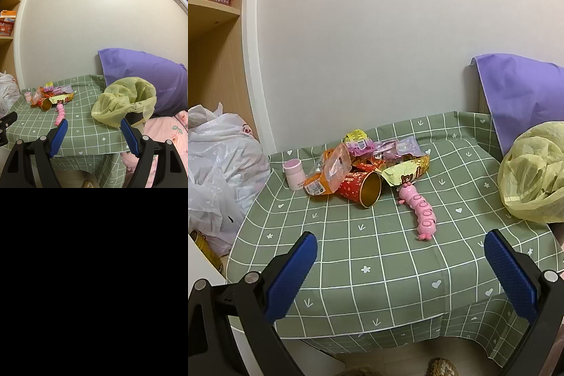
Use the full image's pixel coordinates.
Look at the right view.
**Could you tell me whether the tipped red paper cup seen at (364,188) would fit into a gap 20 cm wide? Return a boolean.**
True

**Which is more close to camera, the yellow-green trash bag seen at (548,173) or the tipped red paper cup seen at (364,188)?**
Going with the yellow-green trash bag.

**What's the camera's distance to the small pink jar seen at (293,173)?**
46 cm or so.

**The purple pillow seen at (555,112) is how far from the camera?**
The camera is 48 cm from the purple pillow seen at (555,112).

